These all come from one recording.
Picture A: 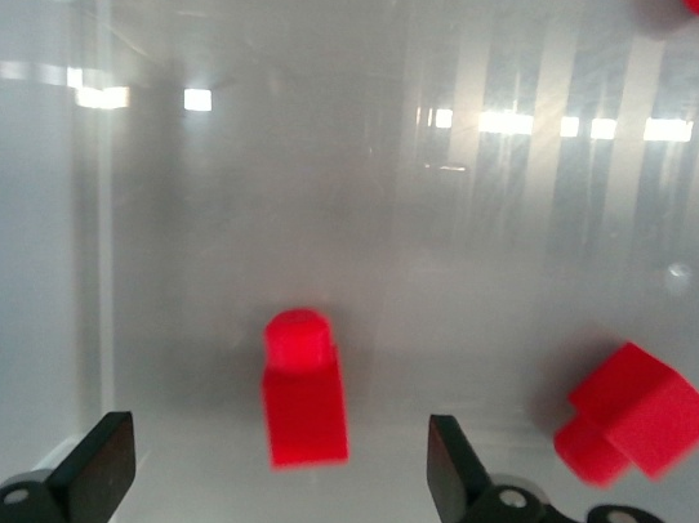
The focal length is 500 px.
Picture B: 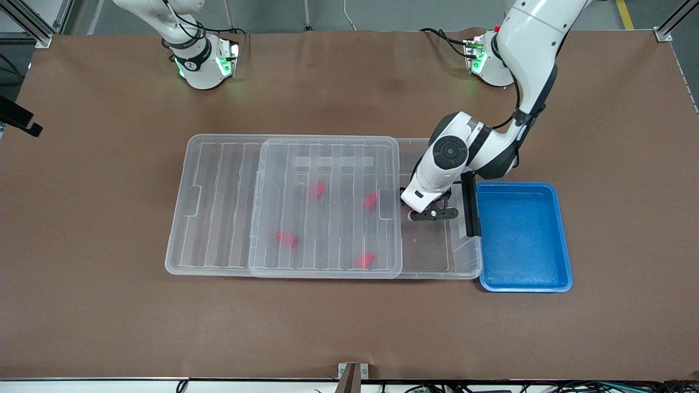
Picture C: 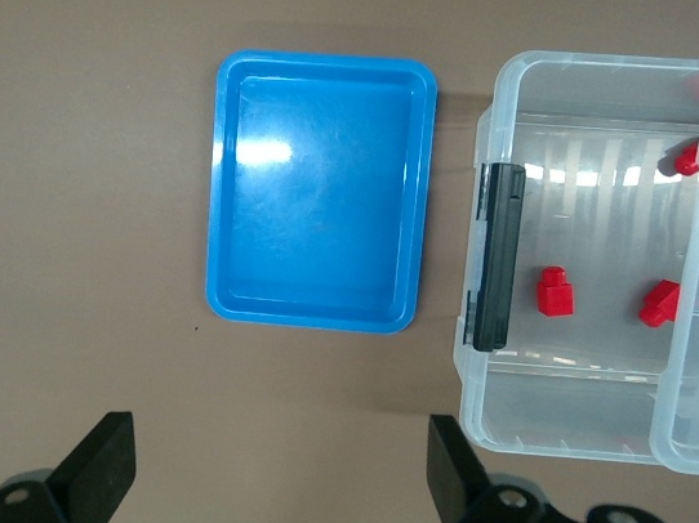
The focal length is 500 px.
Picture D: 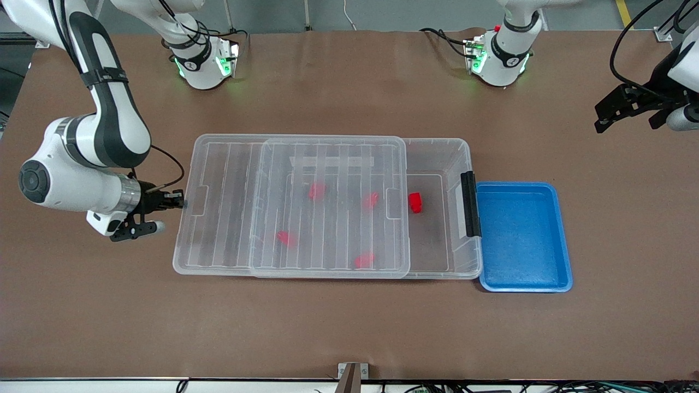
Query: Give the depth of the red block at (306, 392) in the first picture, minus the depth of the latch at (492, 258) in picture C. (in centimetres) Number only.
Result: -28.0
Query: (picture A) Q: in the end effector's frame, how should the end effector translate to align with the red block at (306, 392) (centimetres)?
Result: 0.8 right / 1.0 up
